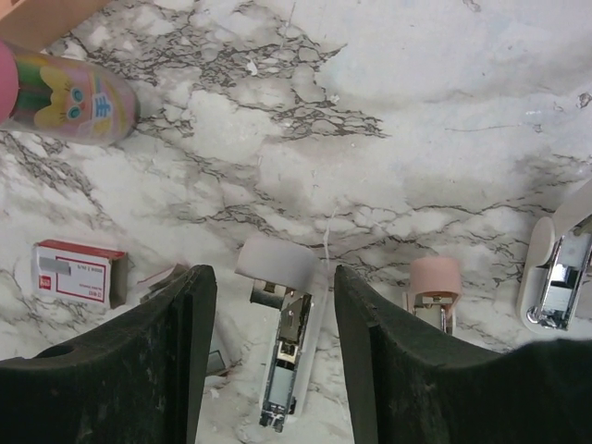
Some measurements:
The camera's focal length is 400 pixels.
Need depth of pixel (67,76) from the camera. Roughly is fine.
21 cm
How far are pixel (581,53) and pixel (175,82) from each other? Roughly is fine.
23 cm
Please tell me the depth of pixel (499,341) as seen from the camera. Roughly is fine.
24 cm
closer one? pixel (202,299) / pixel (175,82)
pixel (202,299)
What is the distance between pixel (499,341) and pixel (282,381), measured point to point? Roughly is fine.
13 cm
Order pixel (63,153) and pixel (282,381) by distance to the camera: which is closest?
pixel (282,381)
